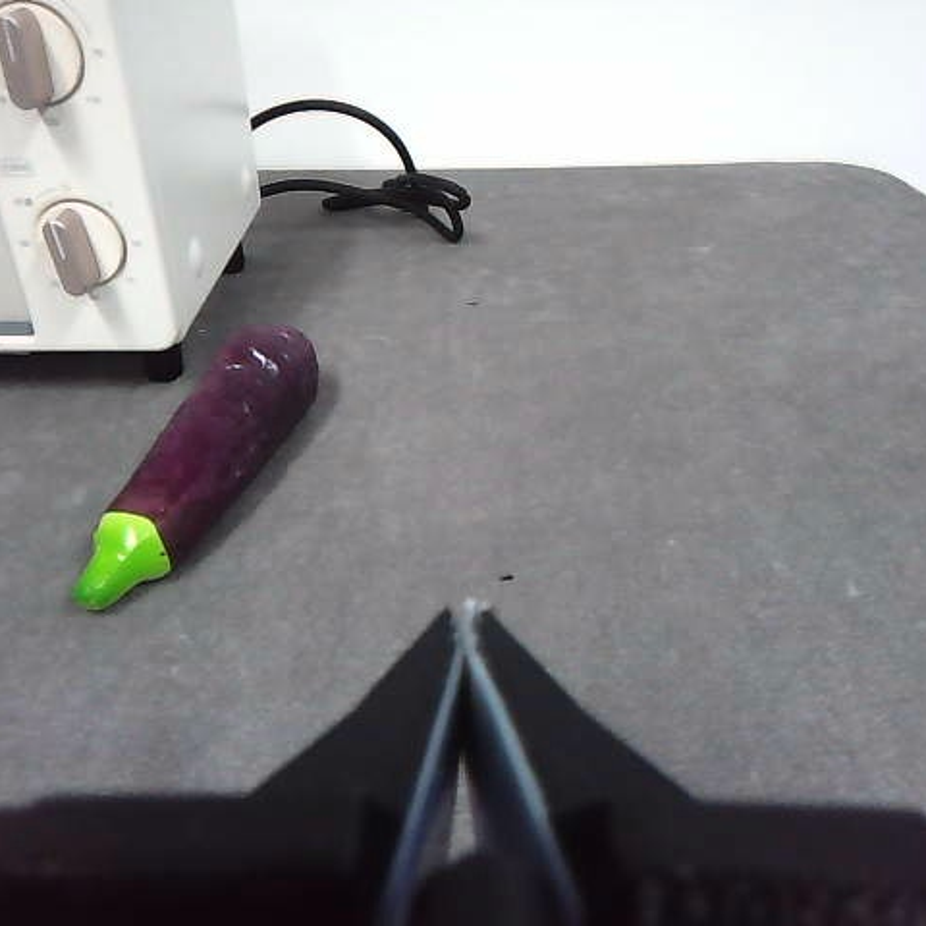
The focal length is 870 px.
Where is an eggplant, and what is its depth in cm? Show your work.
Pixel: (249, 400)
Edge pixels: (155, 443), (232, 498)
Span in the image = √((232 − 155)² + (498 − 443)²) = 95 px
Real span ≈ 3.5 cm
Depth = focal length × real span / span in the image = 870 × 3.5 / 95 = 32.1 cm
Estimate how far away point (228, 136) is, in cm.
48.3
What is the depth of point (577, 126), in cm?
74.0
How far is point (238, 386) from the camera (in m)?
0.354
